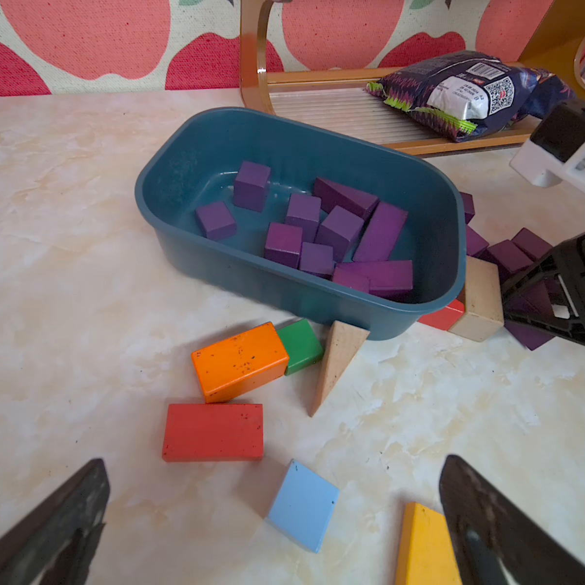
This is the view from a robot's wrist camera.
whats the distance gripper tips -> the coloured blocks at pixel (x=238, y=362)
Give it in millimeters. Around 119 millimeters, I'd say.
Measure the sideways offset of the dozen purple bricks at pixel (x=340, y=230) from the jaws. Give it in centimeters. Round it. For the dozen purple bricks at pixel (x=340, y=230): 6 centimeters right.
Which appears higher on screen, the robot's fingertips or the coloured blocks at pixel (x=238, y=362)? In the photo, the coloured blocks at pixel (x=238, y=362) appears higher than the robot's fingertips.
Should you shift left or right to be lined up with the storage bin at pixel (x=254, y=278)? From what I can see, left.
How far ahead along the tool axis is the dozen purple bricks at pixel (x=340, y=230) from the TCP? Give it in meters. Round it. About 0.21 meters.
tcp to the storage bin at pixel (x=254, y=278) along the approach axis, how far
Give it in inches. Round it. About 6 inches.
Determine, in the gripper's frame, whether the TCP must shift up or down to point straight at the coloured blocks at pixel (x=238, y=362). To aim directly at the coloured blocks at pixel (x=238, y=362), the end effector must shift, in its own frame, down.
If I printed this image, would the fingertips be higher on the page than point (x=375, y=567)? Yes.
